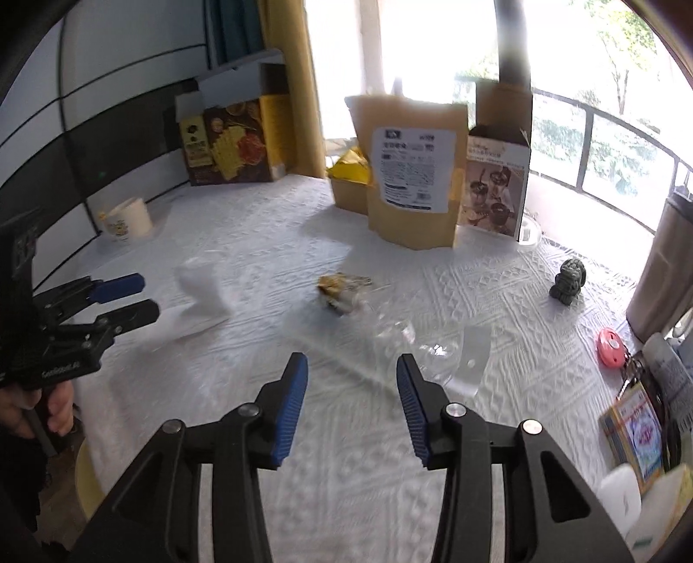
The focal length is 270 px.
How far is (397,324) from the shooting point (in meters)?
0.23

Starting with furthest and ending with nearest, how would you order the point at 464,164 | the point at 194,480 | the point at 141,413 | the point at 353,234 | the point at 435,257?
the point at 353,234, the point at 435,257, the point at 464,164, the point at 141,413, the point at 194,480

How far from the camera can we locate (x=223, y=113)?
48.0 cm

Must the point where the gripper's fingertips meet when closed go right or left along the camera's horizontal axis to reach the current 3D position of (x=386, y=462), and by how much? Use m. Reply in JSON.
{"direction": "right", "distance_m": 0.021}

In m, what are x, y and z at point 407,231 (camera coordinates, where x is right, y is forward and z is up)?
(0.069, 0.313, 0.070)

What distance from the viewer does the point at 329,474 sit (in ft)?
0.45

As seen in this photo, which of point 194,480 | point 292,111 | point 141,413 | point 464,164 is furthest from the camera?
point 292,111

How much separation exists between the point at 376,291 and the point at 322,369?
101 mm

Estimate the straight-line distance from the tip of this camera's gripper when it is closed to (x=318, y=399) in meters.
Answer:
0.07

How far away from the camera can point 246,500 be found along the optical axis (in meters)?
0.04

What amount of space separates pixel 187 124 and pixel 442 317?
30.36 inches

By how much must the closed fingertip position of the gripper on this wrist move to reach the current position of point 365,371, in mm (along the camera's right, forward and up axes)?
(10, 66, -26)

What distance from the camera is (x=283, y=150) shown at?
22.72 inches

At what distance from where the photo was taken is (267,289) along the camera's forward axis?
0.28 meters

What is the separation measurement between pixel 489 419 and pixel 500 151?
288 millimetres

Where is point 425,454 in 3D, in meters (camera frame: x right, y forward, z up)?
(0.022, 0.064, -0.048)

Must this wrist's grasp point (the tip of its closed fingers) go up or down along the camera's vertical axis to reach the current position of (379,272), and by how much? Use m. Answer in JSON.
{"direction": "up", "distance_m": 0.054}

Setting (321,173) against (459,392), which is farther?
(321,173)

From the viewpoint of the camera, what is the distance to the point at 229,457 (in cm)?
5.3

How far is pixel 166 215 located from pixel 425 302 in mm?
610

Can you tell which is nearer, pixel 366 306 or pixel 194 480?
pixel 194 480

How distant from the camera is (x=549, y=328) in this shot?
0.20 metres

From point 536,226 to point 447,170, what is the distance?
20.9 cm

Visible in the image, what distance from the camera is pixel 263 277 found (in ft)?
0.98

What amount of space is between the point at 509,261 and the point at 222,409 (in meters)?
0.34

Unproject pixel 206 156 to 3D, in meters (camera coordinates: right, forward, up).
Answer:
(-0.394, 0.576, 0.361)

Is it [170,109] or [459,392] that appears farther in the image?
[170,109]
